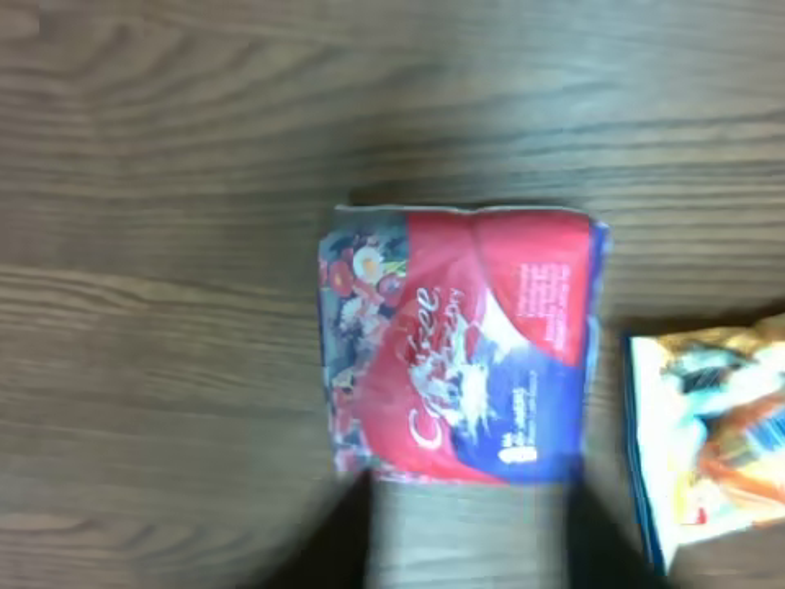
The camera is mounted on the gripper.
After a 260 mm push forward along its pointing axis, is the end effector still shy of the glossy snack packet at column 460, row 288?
no
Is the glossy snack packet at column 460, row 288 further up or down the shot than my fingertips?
up
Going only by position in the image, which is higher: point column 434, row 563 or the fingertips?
the fingertips
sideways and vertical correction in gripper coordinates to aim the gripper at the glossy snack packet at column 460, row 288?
1 mm to the right and 22 mm down
